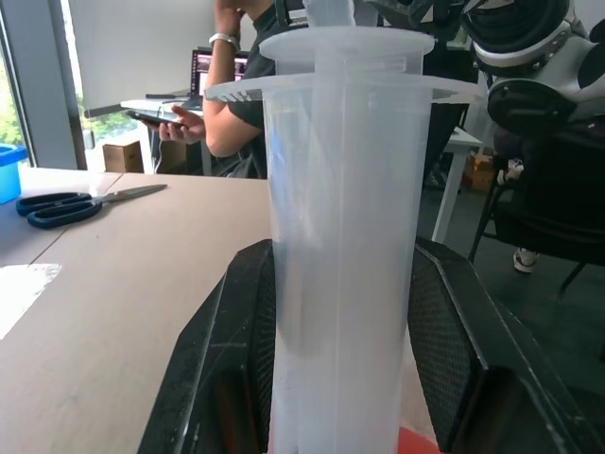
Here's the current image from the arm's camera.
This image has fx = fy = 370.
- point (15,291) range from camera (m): 0.32
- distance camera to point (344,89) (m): 0.07
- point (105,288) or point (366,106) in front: point (366,106)
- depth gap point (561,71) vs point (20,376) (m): 0.07
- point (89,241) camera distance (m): 0.40
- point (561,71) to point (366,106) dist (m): 0.34
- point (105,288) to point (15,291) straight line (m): 0.08
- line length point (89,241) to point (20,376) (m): 0.18
